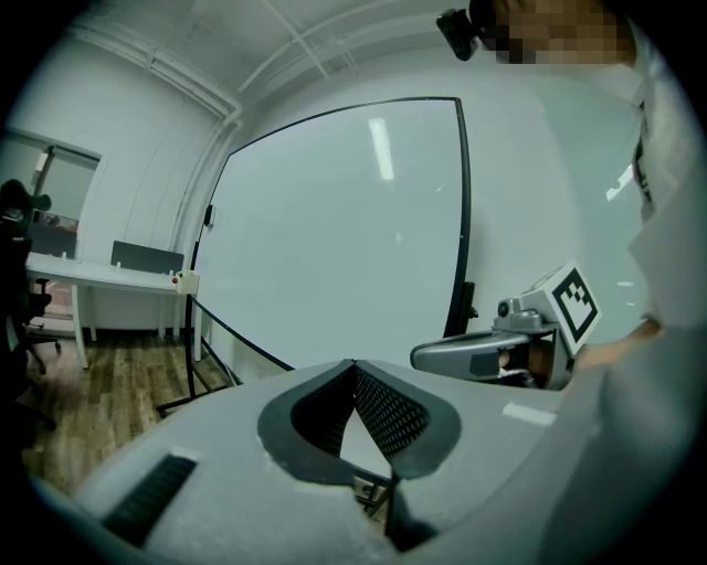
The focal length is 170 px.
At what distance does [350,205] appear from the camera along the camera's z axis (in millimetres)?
394

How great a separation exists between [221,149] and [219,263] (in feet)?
7.046

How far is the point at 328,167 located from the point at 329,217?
0.549 ft

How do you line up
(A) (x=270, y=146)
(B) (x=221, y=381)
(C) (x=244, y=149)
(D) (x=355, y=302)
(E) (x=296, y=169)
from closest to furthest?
(D) (x=355, y=302) < (E) (x=296, y=169) < (A) (x=270, y=146) < (C) (x=244, y=149) < (B) (x=221, y=381)

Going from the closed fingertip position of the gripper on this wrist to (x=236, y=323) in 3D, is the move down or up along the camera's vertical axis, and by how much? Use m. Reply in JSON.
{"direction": "down", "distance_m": 0.104}

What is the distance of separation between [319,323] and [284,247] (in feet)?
0.779

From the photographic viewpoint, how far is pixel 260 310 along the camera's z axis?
18.65 inches

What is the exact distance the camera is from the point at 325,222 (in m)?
0.408

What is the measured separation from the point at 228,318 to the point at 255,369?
0.728 m

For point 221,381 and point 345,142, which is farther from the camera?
point 221,381

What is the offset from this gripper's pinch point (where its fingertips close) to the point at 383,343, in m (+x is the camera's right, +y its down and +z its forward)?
(0.054, 0.080, 0.229)

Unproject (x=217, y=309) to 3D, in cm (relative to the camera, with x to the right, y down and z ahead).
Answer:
(-60.8, 12.5, 61.1)

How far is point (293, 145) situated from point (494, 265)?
2.948ft

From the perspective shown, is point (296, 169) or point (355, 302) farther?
point (296, 169)

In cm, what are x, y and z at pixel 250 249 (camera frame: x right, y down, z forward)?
(-36.7, -11.1, 52.7)

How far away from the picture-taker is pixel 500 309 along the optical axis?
0.552 ft

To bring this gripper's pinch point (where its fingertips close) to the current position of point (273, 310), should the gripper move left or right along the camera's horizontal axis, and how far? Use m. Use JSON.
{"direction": "left", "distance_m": 0.241}

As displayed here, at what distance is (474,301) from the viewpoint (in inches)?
21.65

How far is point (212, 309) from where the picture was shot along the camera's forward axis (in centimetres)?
63.4

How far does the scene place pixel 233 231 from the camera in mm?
604

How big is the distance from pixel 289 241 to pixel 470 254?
0.645 metres

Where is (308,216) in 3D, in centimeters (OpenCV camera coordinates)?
(-12.4, -17.5, 42.7)

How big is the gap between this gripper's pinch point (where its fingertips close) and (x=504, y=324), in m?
0.176

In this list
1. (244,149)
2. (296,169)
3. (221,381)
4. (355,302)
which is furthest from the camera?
(221,381)

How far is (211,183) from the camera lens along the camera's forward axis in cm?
151.0

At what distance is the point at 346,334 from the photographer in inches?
14.65

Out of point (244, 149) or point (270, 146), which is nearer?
point (270, 146)
